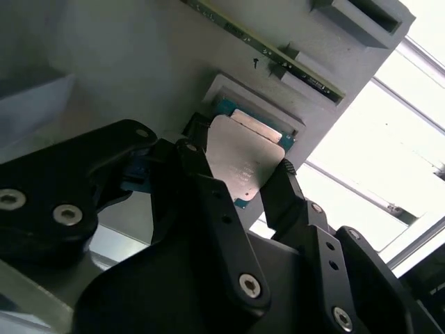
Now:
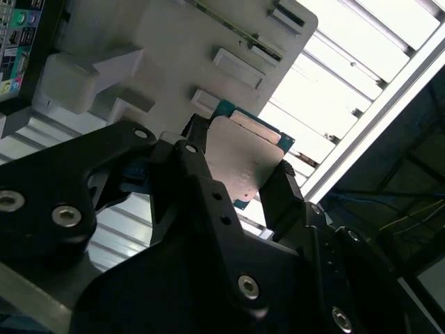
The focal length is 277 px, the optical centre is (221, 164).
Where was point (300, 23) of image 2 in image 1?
[387, 25]
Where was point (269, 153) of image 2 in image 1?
moved
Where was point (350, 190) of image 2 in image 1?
hidden
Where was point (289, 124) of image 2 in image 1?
[335, 197]
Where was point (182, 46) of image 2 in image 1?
[144, 70]
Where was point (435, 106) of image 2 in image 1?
out of view
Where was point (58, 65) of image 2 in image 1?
out of view
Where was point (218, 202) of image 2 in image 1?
on the gripper
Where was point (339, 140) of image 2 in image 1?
[414, 219]
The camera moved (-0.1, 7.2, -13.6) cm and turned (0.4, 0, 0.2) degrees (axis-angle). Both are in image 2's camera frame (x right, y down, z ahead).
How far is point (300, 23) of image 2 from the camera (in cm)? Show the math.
In image 1: (387, 25)
Lens distortion: small
Without the rotation = (387, 25) rotated by (-0.4, 0, -0.2) degrees = (386, 27)
Disparity in x = 386 − 300 = 86 px
Pixels from centre = 386 − 221 = 165 px
Depth = (focal length × move right − pixels from centre × move ahead) / disparity = (277 × (-0.1) − 165 × (-13.6)) / 86 = (-27.7 − (-2244)) / 86 = 2216.3 / 86 = 25.8 cm
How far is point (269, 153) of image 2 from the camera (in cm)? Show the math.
In image 1: it moved, so can't triangulate
Estimated depth ≈ 14.6 cm
